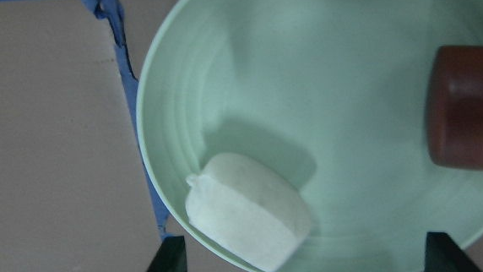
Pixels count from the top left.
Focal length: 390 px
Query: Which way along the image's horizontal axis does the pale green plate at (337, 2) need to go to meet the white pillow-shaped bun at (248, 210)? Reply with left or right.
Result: left
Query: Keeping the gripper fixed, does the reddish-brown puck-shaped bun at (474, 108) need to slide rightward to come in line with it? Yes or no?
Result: no
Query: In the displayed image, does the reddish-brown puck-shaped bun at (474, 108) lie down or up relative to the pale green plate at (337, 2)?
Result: down
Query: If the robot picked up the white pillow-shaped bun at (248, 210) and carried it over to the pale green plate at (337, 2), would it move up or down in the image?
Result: up
